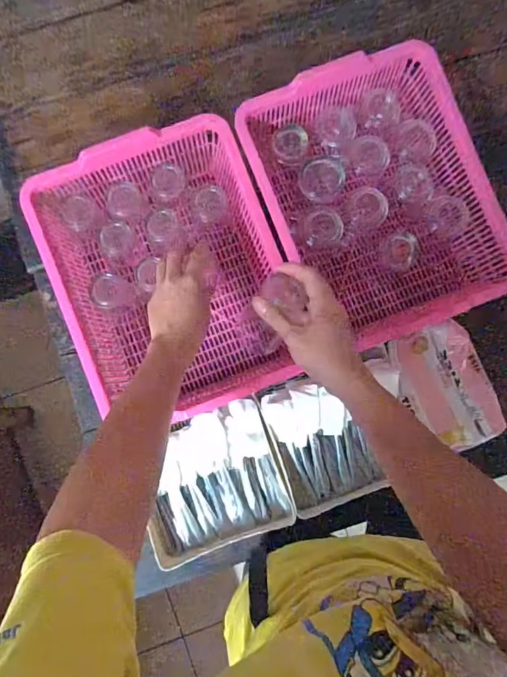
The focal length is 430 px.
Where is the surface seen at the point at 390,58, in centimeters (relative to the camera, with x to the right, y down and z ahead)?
(19.6, -39.8, 65.8)

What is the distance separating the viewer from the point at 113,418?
43.1 centimetres

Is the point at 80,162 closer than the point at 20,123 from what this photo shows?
Yes

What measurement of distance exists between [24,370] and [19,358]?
0.139 feet

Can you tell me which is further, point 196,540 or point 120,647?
point 196,540

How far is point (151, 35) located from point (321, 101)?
34.5 cm

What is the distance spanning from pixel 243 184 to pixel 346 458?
42.9 centimetres

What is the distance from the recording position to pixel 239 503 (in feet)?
2.14

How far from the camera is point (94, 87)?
75.7 centimetres

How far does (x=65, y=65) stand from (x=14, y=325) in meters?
0.87

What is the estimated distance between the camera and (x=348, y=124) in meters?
0.66

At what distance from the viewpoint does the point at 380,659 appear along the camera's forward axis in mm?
299

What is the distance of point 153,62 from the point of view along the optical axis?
0.77 meters

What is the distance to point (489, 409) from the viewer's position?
0.64 meters

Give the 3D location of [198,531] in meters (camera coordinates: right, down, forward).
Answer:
(-0.086, 0.300, 0.649)

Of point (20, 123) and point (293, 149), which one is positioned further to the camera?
point (20, 123)

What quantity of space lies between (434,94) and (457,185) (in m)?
0.14

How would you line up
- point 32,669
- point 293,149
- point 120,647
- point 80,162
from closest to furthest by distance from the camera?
1. point 32,669
2. point 120,647
3. point 80,162
4. point 293,149

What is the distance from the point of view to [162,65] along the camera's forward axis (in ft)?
2.53

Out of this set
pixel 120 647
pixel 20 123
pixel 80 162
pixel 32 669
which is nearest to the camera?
pixel 32 669

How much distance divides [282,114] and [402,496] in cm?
54.2

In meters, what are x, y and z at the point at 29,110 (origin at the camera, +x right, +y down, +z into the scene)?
(-0.375, -0.377, 0.744)

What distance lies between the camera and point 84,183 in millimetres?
615
